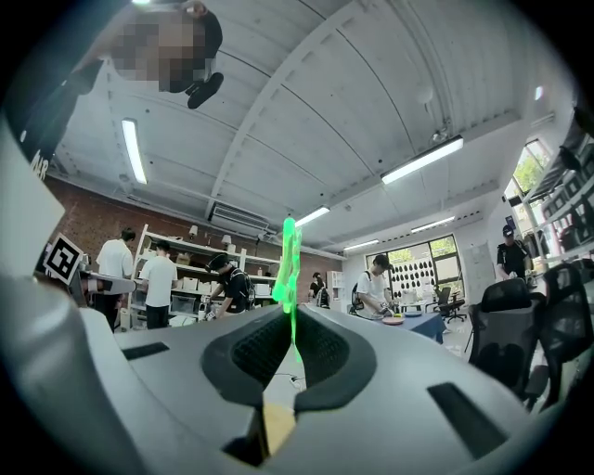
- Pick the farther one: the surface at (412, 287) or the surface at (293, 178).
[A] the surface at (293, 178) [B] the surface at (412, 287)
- B
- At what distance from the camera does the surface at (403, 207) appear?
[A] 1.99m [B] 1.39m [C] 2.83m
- C
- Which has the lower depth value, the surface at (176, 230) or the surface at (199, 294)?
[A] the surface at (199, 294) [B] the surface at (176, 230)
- A
